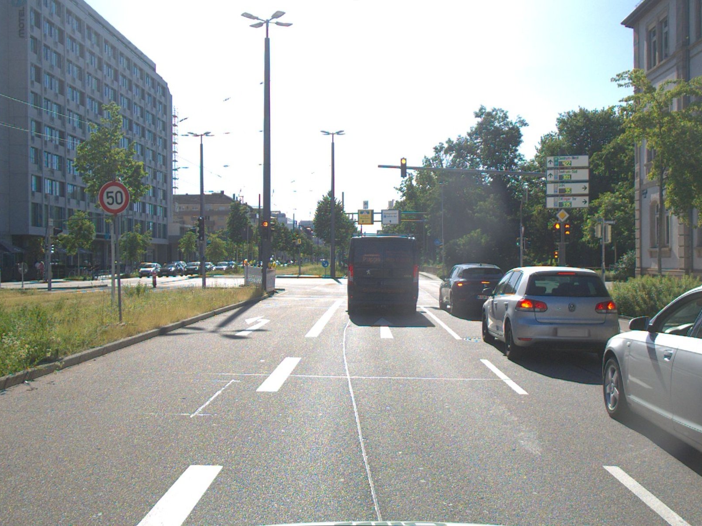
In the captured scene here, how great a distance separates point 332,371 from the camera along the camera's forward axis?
990 centimetres

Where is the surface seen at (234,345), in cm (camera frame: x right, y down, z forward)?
(-207, 139, 1263)

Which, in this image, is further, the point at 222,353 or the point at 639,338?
the point at 222,353

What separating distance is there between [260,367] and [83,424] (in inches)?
149

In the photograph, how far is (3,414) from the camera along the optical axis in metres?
6.89

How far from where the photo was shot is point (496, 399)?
800 centimetres

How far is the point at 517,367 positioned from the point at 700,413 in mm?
5282

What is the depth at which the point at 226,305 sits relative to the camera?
70.7 feet

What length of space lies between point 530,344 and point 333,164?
53.6 m

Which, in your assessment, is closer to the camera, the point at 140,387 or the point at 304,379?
the point at 140,387

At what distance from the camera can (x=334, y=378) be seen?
367 inches

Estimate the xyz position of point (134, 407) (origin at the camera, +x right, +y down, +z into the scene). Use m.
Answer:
(-2.22, 1.41, 7.26)

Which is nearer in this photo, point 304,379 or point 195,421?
point 195,421

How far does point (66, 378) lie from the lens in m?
9.03

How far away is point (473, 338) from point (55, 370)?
816 cm

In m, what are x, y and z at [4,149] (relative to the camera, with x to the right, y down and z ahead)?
(-35.63, -11.17, 72.82)

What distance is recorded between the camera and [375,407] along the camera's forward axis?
7466 millimetres

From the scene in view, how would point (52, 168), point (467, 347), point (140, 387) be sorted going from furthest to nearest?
point (52, 168), point (467, 347), point (140, 387)

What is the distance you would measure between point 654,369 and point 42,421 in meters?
5.60

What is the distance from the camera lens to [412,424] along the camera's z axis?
6.75 m

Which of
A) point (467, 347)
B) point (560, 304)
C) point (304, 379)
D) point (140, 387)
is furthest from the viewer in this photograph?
point (467, 347)

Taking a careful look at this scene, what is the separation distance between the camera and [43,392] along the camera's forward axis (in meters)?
7.99

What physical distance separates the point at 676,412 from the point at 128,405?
5.25m
